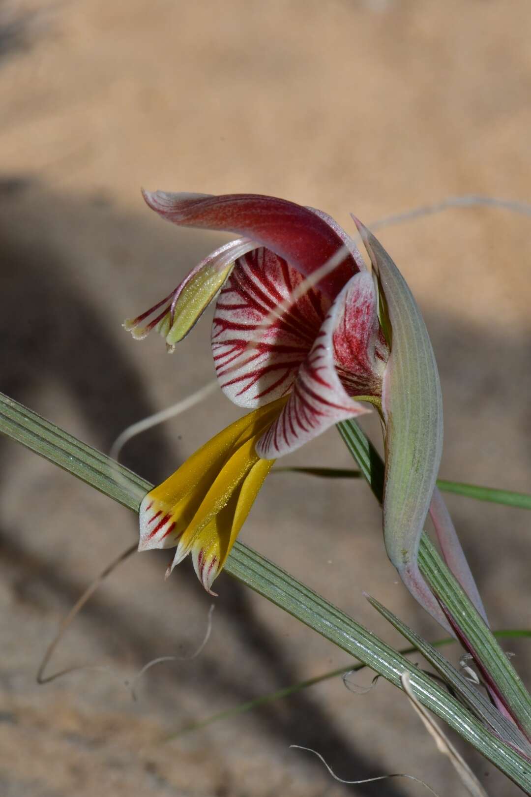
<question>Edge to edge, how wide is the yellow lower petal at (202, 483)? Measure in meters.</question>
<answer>~0.007 m.</answer>
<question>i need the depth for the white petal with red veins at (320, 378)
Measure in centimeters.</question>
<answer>~12.6 cm.</answer>
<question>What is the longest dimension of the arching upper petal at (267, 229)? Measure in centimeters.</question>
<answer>~2.6 cm.</answer>
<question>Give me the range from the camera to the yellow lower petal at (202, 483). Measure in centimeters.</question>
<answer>~14.7 cm.</answer>
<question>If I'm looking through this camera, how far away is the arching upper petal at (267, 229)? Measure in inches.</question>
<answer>~5.3 in.</answer>
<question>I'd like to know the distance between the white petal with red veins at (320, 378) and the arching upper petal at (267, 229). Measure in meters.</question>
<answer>~0.020 m.</answer>
